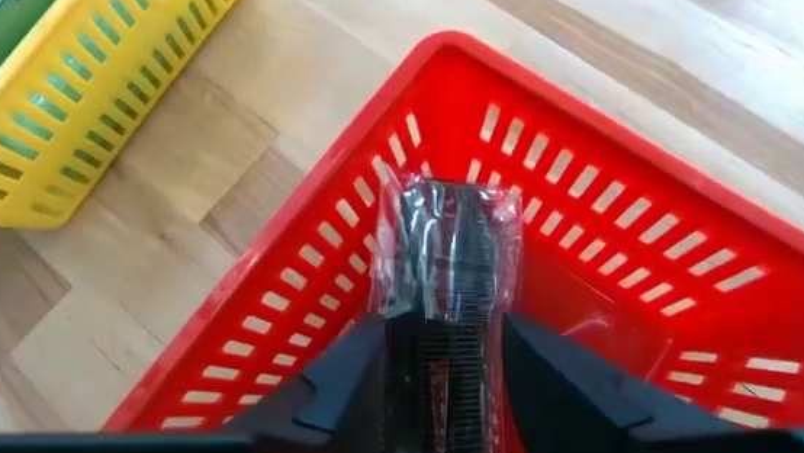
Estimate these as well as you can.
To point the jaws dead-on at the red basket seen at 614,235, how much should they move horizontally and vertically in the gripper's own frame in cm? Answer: right: 4.4 / up: 1.6
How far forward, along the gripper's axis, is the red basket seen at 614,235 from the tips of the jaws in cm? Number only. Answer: 2.2
